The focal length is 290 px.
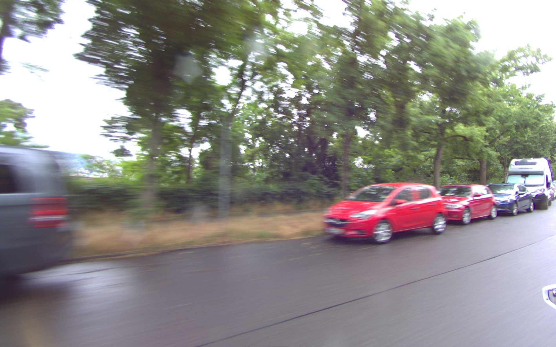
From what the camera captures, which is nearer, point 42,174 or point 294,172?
point 42,174

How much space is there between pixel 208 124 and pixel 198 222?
119 inches

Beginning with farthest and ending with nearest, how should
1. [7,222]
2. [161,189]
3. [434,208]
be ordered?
[161,189], [434,208], [7,222]

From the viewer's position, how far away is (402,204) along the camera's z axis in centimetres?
760

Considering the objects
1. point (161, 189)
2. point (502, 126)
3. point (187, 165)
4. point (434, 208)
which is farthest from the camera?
point (502, 126)

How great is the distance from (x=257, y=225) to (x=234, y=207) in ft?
12.8

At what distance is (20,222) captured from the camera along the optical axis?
335cm

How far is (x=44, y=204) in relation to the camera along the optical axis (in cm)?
353

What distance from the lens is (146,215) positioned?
22.3 feet

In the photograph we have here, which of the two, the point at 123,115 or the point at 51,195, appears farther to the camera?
the point at 123,115

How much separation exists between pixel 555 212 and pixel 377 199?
476 inches

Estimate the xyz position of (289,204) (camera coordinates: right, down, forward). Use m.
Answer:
(0.43, 1.30, 13.60)

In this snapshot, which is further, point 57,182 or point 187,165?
point 187,165

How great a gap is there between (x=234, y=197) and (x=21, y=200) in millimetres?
8857

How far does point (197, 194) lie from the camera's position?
37.1ft

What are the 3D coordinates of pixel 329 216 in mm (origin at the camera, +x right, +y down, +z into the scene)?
(1344, 1068, 7715)

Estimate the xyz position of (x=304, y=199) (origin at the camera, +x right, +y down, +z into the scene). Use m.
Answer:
(1.20, 1.14, 14.24)

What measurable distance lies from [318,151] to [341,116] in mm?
9484

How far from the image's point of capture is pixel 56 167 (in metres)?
3.70

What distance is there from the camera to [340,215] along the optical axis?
7.16 metres

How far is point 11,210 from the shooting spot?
10.9 ft

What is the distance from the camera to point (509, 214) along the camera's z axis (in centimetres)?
1252

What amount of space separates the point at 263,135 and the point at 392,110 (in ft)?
27.2
